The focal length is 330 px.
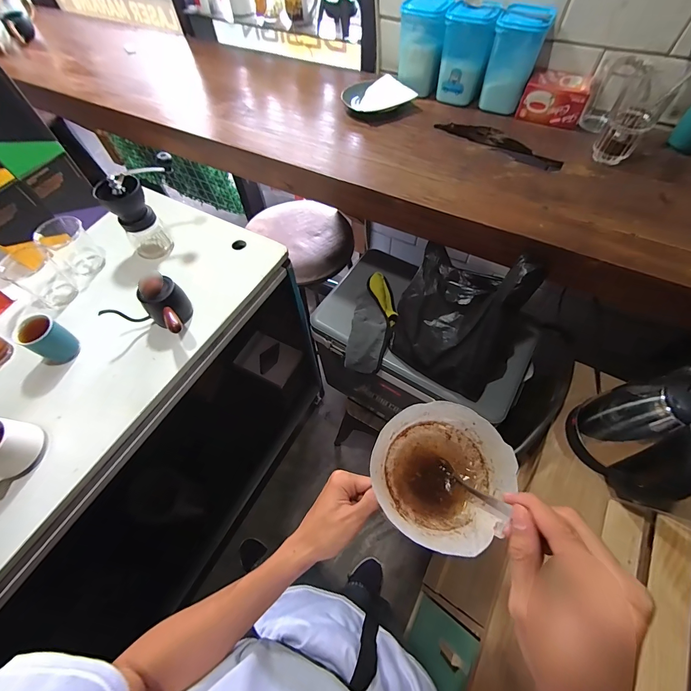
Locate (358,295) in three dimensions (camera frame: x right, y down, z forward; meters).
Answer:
(0.032, -0.125, 0.822)

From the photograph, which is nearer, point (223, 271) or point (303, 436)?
point (223, 271)

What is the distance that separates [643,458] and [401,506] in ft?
1.660

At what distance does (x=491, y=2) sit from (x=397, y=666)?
1.112 meters

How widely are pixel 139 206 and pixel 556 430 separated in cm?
98.8

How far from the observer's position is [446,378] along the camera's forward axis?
2.224 feet

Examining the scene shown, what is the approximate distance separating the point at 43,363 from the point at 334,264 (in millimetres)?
732

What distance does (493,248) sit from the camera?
624 mm

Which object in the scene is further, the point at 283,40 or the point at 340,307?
the point at 283,40

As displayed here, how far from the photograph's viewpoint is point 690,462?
0.463 metres

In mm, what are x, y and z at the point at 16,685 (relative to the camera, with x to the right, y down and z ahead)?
(-253, 261, 251)

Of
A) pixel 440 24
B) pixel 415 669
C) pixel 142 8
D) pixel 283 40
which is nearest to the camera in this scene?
pixel 415 669

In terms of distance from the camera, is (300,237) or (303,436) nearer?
(300,237)

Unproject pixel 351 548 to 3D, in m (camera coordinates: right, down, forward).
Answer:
(0.022, 0.744, 1.196)

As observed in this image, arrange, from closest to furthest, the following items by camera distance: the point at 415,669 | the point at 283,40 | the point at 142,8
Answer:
the point at 415,669, the point at 283,40, the point at 142,8

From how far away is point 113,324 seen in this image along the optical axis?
65.6 cm

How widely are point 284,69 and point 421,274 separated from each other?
0.859 meters

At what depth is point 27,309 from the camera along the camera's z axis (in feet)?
2.284

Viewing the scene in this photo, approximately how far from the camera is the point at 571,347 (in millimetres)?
754

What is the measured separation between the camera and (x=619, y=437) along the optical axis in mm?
597

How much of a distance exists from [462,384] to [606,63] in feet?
2.185

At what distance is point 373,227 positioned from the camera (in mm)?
1256

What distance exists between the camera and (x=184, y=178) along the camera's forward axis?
4.868 ft
